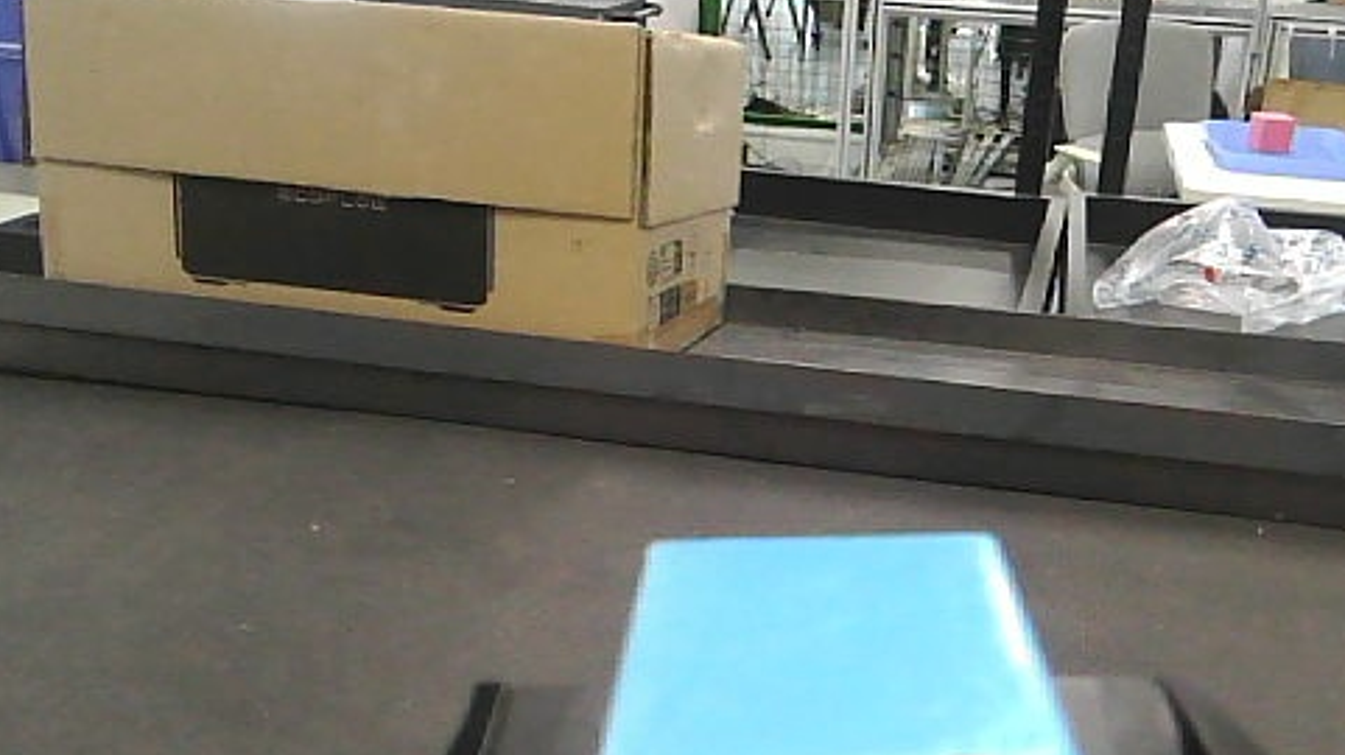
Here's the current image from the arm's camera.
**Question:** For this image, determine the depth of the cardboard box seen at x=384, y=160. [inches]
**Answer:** 37.6 inches.

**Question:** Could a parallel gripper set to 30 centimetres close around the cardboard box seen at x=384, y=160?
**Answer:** Yes.

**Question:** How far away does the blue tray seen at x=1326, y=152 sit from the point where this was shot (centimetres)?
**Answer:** 208.3 centimetres.

